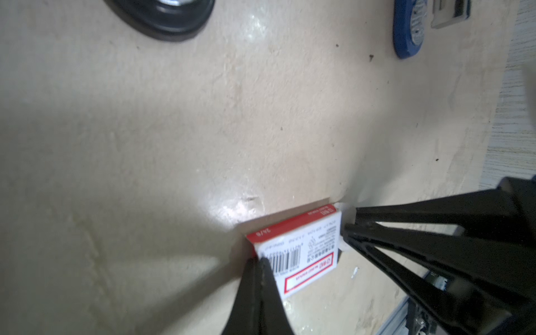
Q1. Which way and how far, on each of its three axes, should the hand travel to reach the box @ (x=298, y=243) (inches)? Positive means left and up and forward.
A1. (-1.0, +0.1, +0.5)

